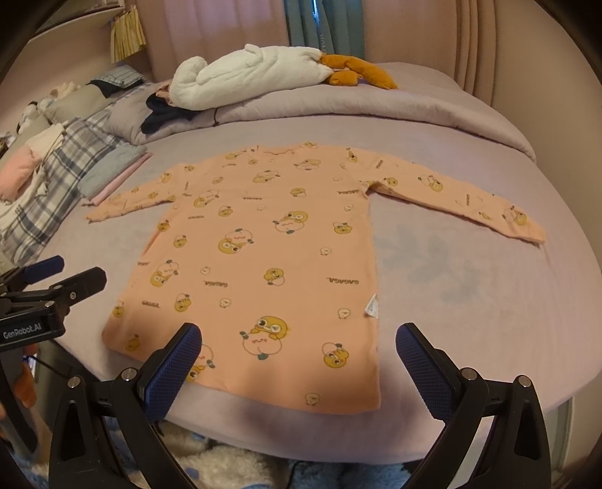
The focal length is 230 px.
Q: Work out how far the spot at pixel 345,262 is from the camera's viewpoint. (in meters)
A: 0.26 m.
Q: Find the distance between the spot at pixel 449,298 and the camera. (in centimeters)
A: 21 cm.
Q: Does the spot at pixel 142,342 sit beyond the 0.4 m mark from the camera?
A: No.
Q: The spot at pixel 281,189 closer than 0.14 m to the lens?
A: No.
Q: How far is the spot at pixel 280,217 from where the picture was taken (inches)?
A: 12 in.
